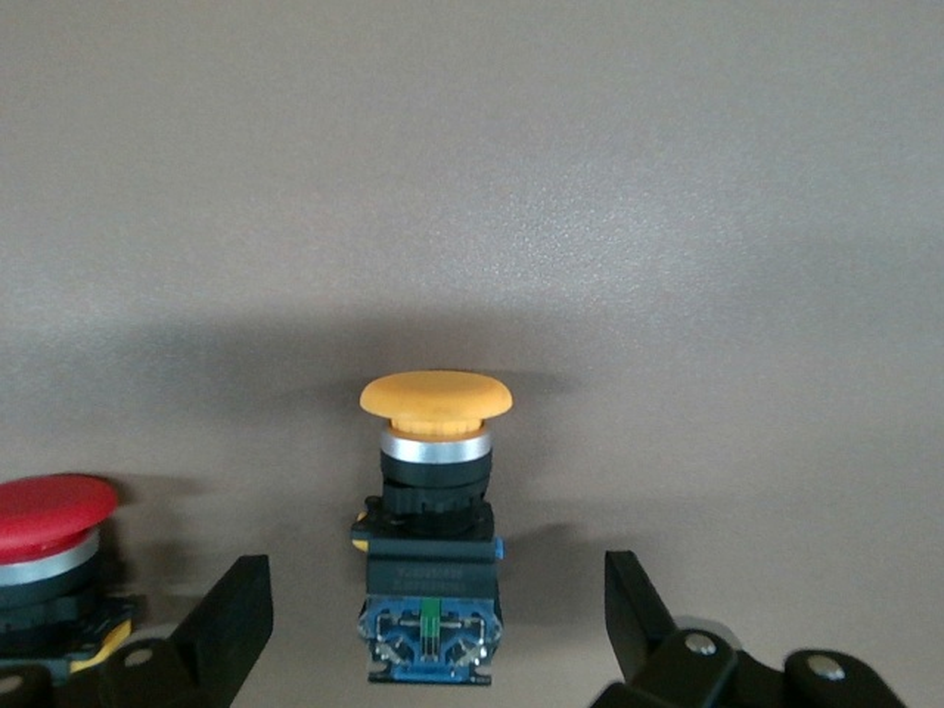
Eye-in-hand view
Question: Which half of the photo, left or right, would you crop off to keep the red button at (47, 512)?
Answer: Right

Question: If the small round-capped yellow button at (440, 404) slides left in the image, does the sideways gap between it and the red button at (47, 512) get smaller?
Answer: Yes

